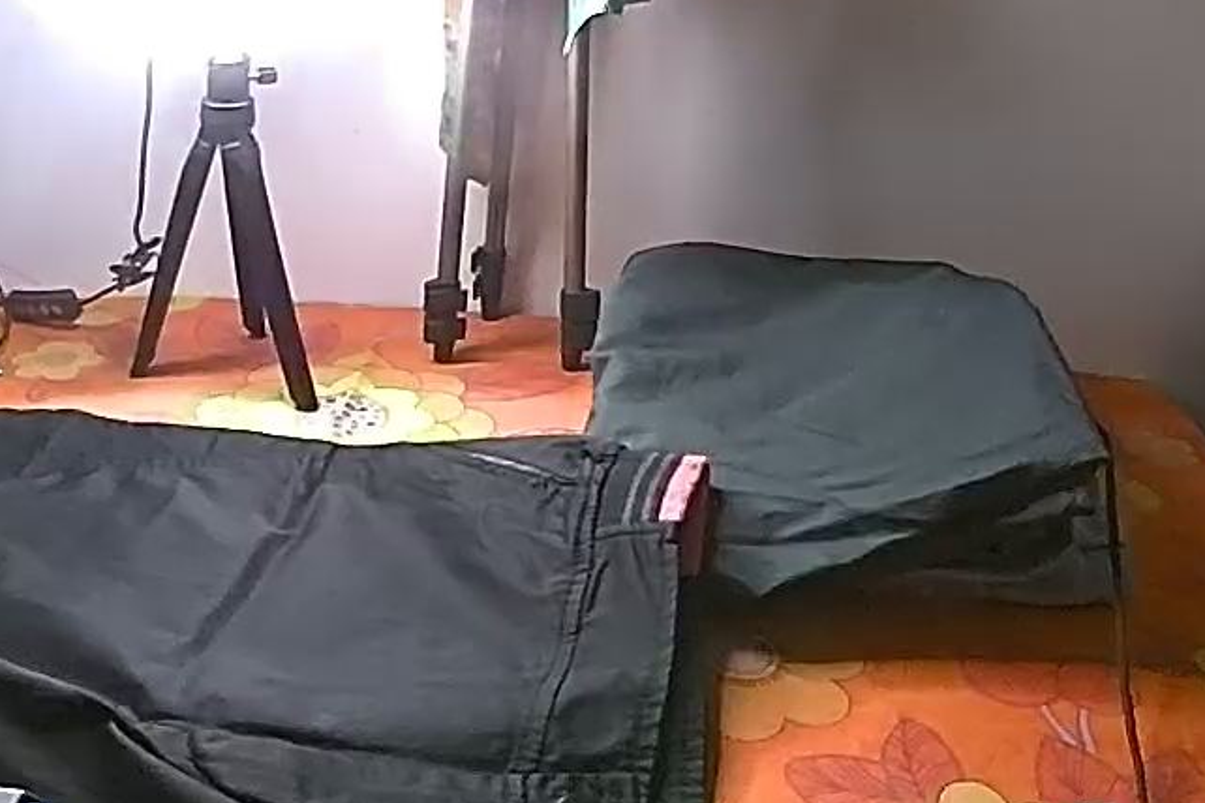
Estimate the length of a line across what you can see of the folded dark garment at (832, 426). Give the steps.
Physical size ≈ 23.1 cm
Opposite edges: (590, 418), (1102, 435)
Size in pixels = √((1102 - 590)² + (435 - 418)²) = 512 px
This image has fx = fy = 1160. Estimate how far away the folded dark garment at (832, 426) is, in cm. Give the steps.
Depth = focal length · physical size / size in pixels = 1160 · 23.1 / 512 = 52.3 cm
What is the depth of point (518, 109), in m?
0.669
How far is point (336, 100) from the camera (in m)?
0.706
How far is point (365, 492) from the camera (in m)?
0.529
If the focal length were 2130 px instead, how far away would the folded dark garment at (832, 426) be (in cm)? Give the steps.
Depth = focal length · physical size / size in pixels = 2130 · 23.1 / 512 = 96.1 cm
